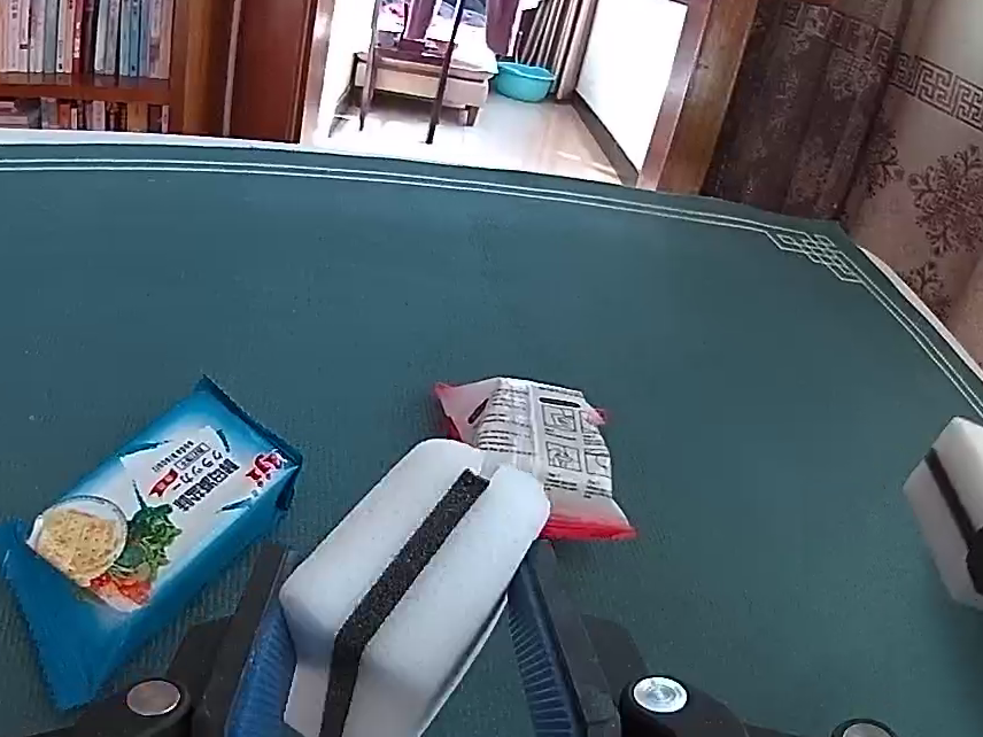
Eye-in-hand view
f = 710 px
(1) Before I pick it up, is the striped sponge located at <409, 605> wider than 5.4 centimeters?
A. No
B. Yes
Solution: A.
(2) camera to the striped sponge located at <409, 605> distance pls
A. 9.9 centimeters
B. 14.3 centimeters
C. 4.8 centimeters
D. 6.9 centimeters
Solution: A.
